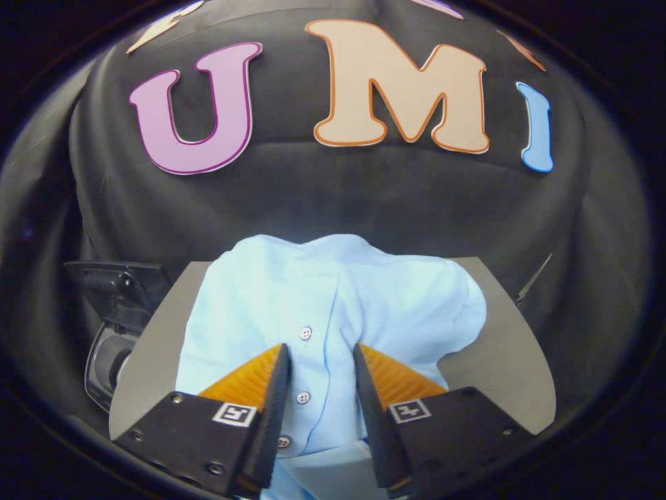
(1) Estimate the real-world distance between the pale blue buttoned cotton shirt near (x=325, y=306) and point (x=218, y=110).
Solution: roughly 36.9 cm
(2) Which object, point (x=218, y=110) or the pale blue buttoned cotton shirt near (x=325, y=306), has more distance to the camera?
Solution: point (x=218, y=110)
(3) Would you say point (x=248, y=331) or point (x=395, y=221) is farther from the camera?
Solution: point (x=395, y=221)
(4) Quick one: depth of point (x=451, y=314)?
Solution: roughly 13.9 cm
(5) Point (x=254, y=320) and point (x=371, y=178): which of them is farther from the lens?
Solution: point (x=371, y=178)
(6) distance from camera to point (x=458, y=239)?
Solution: roughly 43.4 cm
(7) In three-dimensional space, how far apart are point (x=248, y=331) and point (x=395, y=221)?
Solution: roughly 34.6 cm
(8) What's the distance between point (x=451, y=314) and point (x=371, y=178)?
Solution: roughly 28.9 cm
